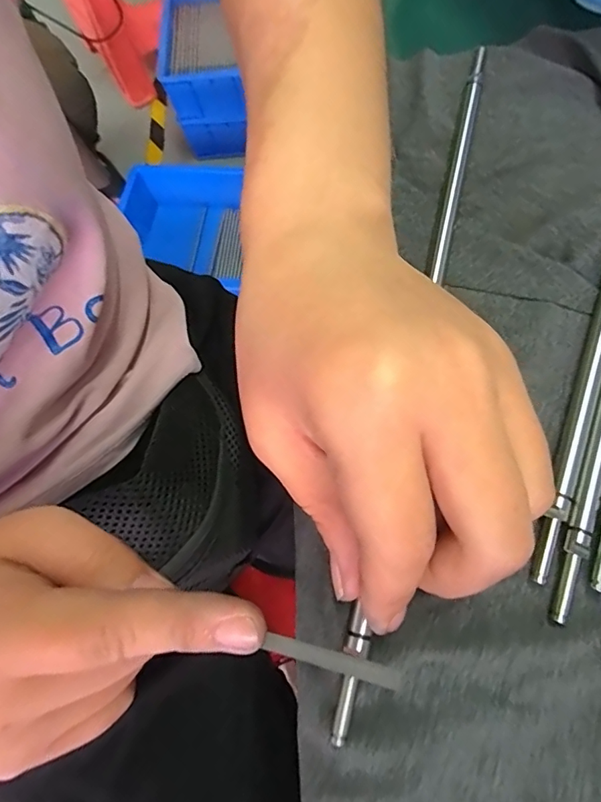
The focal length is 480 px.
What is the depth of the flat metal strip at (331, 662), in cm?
13.7
